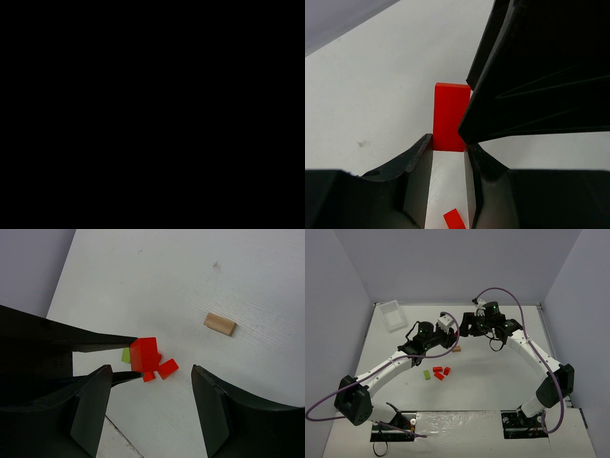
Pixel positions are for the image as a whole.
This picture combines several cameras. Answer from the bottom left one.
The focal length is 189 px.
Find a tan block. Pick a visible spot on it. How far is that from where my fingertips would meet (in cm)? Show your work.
Where the fingertips would meet: at (150, 369), depth ≈ 14.9 cm
Tan block: at (219, 323), depth ≈ 32.8 cm
Forward = object depth - fingertip depth = 32.8 - 14.9 = 17.9 cm
Right of the fingertips ≈ 12.0 cm
Down from the fingertips ≈ -5.4 cm
Straight-line distance = √(forward² + right² + down²) = √(17.9² + 12.0² + (-5.4)²) = 22.2 cm
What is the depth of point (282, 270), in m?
0.301
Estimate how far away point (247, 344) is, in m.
0.325
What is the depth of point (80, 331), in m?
0.154
